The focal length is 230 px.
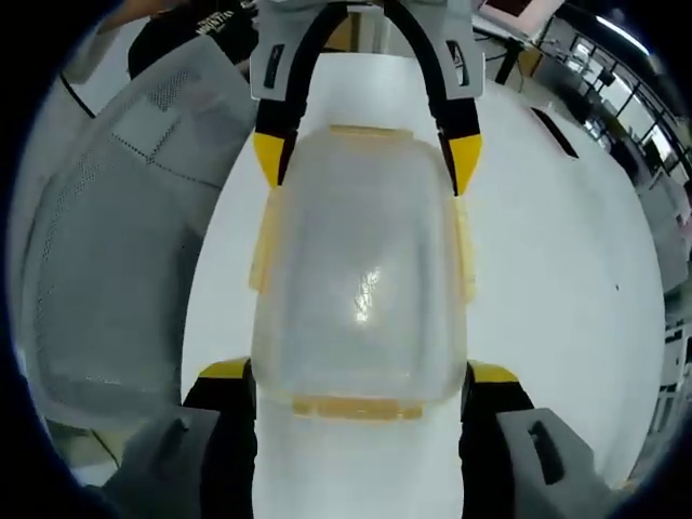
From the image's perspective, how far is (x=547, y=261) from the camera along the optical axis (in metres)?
0.19

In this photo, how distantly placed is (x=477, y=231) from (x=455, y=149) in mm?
116

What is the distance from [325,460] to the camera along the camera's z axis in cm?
13.3

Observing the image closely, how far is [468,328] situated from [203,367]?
0.23 meters

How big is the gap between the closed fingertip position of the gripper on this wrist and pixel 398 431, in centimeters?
8.2

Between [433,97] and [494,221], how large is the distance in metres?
0.16

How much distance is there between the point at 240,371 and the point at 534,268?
266mm

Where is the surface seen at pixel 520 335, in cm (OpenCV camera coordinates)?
(15.6, 6.8, 16.7)

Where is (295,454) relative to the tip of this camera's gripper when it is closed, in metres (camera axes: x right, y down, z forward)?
(-0.059, 0.100, 0.006)

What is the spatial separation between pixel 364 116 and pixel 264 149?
0.20 meters

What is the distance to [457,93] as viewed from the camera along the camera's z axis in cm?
8.4

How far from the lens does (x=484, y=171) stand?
0.23m

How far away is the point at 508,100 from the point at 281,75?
51.0 cm

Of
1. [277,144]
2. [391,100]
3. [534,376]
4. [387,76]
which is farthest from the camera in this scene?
[387,76]

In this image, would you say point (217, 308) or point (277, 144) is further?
point (217, 308)

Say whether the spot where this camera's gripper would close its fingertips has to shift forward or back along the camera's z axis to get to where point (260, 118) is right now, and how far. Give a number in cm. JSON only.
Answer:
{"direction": "back", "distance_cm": 2.5}

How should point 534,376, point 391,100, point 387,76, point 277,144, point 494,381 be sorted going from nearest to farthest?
point 494,381 → point 277,144 → point 534,376 → point 391,100 → point 387,76

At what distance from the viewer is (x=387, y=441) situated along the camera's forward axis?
0.14 meters

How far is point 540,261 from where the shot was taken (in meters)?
0.19

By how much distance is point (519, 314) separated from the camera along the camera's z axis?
0.17 metres

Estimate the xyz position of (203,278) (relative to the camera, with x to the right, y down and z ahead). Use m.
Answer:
(-0.140, 0.014, 0.180)

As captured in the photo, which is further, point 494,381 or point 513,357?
point 513,357

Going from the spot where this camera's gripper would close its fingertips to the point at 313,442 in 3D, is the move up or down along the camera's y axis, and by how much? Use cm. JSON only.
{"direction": "down", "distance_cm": 8.7}

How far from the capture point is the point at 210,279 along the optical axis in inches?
7.09

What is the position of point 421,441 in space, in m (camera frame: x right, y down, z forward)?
(0.054, 0.145, 0.139)

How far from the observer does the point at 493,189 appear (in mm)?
218
